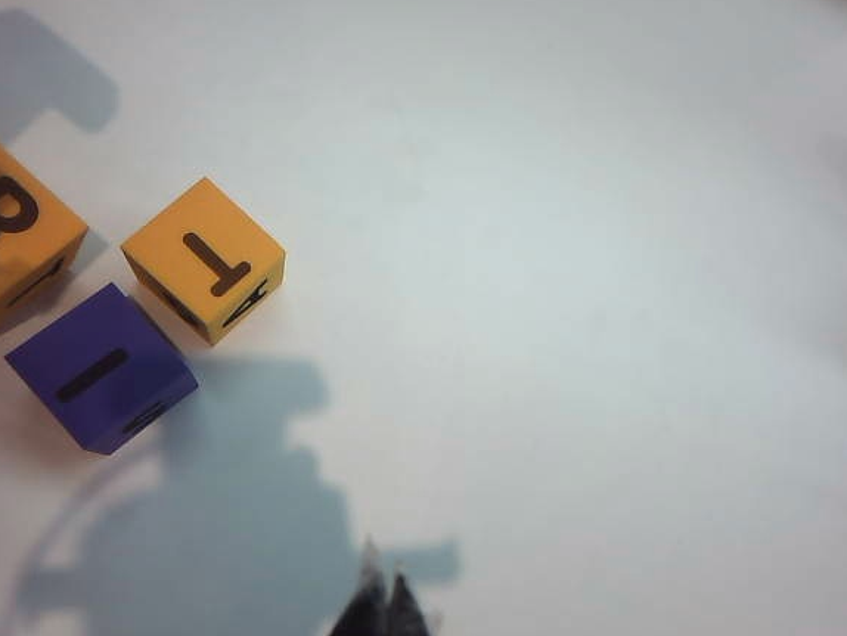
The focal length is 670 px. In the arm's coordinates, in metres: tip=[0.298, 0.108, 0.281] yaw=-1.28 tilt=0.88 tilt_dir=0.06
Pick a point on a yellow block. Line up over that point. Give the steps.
Yellow block: pixel (202, 254)
Where the gripper would land: (293, 549)
Offset right in the image ≈ -0.054 m
Offset up in the image ≈ 0.127 m
Image right, in the arm's axes = (cos(yaw), sin(yaw)) = (cos(-1.28), sin(-1.28)) = (0.287, -0.958)
Image up, in the arm's axes = (-sin(yaw), cos(yaw)) = (0.958, 0.287)
Move = offset right × image right + offset up × image up = -0.054 × (0.287, -0.958) + 0.127 × (0.958, 0.287) = (0.106, 0.088) m
New position = tip + move = (0.298, 0.108) + (0.106, 0.088) = (0.404, 0.196) m
Distance to move = √(0.106² + 0.088²) = 0.138 m
Lined up before the move (within 0.02 m)? 0.138 ≥ 0.02, so no
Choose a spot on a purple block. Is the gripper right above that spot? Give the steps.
Purple block: pixel (102, 368)
Where the gripper would land: (293, 549)
Offset right in the image ≈ -0.087 m
Offset up in the image ≈ 0.072 m
Image right, in the arm's axes = (cos(yaw), sin(yaw)) = (cos(-1.28), sin(-1.28)) = (0.287, -0.958)
Image up, in the arm's axes = (-sin(yaw), cos(yaw)) = (0.958, 0.287)
Move = offset right × image right + offset up × image up = -0.087 × (0.287, -0.958) + 0.072 × (0.958, 0.287) = (0.044, 0.104) m
New position = tip + move = (0.298, 0.108) + (0.044, 0.104) = (0.342, 0.212) m
Distance to move = √(0.044² + 0.104²) = 0.113 m
Lined up (within 0.02 m)? 0.113 ≥ 0.02, so no
